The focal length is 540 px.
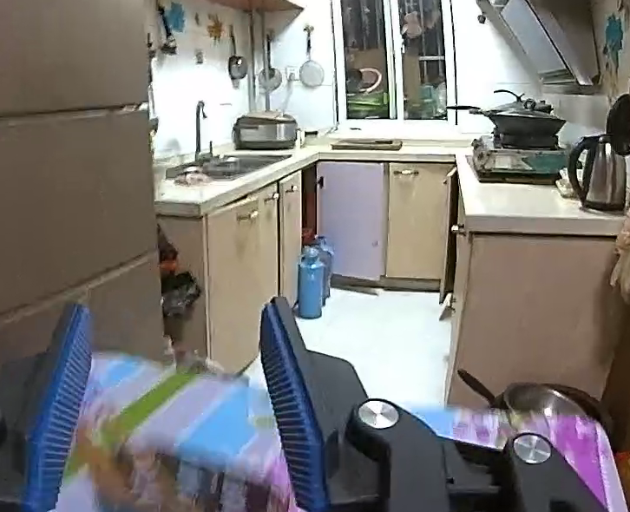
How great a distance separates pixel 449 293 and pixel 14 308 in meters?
2.364

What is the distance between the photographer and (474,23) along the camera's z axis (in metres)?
2.953

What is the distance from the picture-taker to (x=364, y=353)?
2355 millimetres

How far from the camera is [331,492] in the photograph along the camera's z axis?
74 mm

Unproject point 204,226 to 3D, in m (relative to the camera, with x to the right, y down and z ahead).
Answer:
(-0.344, -0.093, 1.644)

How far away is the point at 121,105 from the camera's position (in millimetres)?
1046

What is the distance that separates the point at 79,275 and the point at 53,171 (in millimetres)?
223

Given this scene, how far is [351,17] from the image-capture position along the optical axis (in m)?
3.192

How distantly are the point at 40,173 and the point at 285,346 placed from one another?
0.899 metres

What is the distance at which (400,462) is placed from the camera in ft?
0.255

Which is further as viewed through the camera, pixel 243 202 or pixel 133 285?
pixel 243 202

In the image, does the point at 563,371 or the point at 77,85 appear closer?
the point at 77,85

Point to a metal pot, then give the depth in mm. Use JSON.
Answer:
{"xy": [541, 403], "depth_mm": 1418}

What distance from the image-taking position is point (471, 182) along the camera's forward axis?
6.214ft

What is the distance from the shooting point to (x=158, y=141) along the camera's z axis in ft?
7.487

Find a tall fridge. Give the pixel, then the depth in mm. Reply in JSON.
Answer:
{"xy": [36, 102], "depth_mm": 817}

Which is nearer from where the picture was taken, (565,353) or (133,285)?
(133,285)

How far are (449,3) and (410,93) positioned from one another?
0.632 metres

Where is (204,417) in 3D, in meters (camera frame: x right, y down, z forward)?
(-0.132, 0.210, 0.659)
